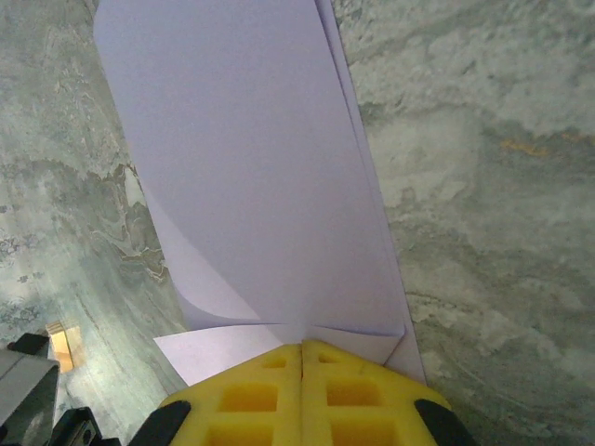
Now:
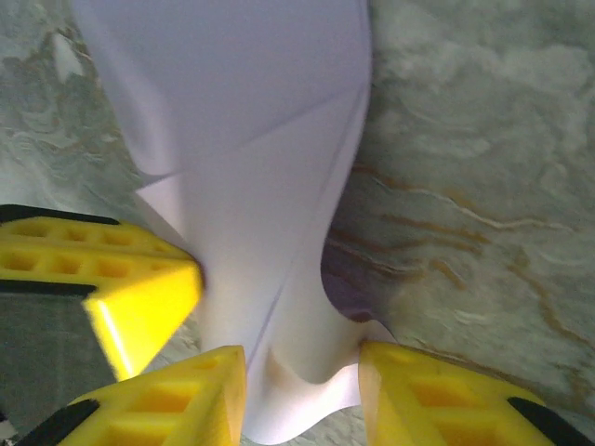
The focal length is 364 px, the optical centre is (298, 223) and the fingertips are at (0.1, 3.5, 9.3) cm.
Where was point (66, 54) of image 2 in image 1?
[133, 185]
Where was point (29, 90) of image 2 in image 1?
[105, 202]
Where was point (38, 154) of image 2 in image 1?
[110, 253]
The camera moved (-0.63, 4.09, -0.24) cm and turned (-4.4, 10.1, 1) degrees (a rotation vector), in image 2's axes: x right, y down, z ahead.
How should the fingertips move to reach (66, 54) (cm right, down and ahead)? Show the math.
Match in image 1: (133, 185)
Lens distortion: small
Without the rotation = (133, 185) rotated by (4.4, -10.1, -1) degrees = (44, 155)
Disparity in y = 155 − 54 = 101 px
Pixels from centre = 155 − 223 = -68 px
Depth = (focal length × move down − pixels from centre × move ahead) / disparity = (364 × 4.09 − (-68) × (-0.24)) / 101 = (1488.76 − 16.32) / 101 = 1472.44 / 101 = 14.6 cm
Right of the camera ≈ -9.4 cm
Down from the camera ≈ -6.9 cm
Offset = (right, down, depth) − fingertips = (-9.4, -6.9, 14.6) − (0.1, 3.5, 9.3) = (-9.5, -10.4, 5.3) cm
Would closing now pinch that exact spot? no
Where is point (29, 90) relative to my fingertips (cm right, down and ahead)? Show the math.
Match in image 1: (105, 202)
Lens distortion: small
Without the rotation = (105, 202) rotated by (4.4, -10.1, -1) degrees = (11, 174)
Disparity in y = 174 − 90 = 84 px
Pixels from centre = 174 − 223 = -49 px
Depth = (focal length × move down − pixels from centre × move ahead) / disparity = (364 × 4.09 − (-49) × (-0.24)) / 84 = (1488.76 − 11.76) / 84 = 1477 / 84 = 17.6 cm
Right of the camera ≈ -13.2 cm
Down from the camera ≈ -6.5 cm
Offset = (right, down, depth) − fingertips = (-13.2, -6.5, 17.6) − (0.1, 3.5, 9.3) = (-13.3, -10.0, 8.3) cm
Would closing now pinch that exact spot? no
